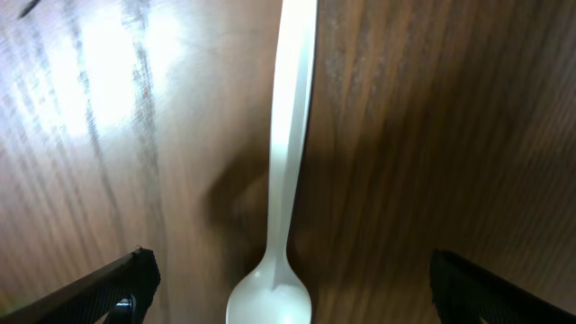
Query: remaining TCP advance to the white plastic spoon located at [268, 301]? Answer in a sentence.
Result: Along where the gripper points, the separation between its tips and the white plastic spoon located at [268, 301] is 0.8 inches.
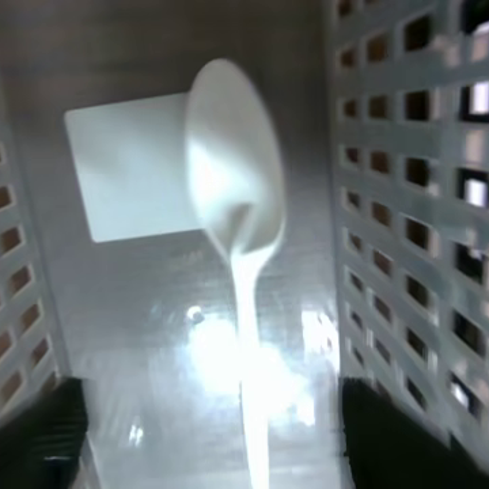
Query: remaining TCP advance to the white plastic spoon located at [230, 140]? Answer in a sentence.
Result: Along where the gripper points, the separation between its tips and the white plastic spoon located at [230, 140] is 2.8 inches.
